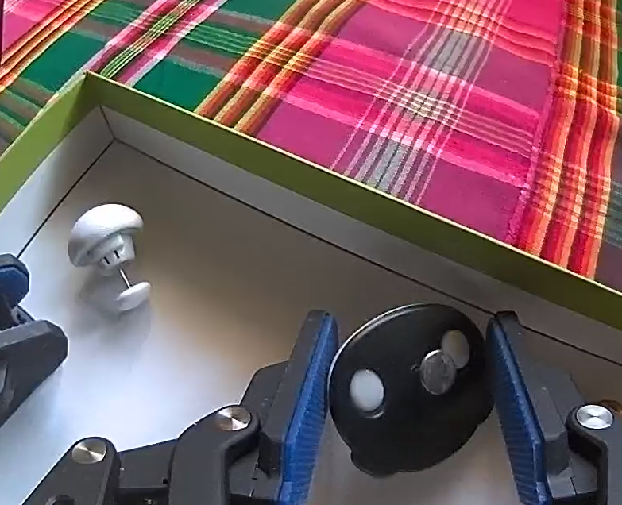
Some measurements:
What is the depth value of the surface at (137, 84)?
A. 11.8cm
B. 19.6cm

B

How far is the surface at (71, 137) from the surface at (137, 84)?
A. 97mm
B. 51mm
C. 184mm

B

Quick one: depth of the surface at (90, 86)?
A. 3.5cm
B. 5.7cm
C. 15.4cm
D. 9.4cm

C

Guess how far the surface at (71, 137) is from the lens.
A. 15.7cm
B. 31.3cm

A

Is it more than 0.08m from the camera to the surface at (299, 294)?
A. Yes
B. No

A

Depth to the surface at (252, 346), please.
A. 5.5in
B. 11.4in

A

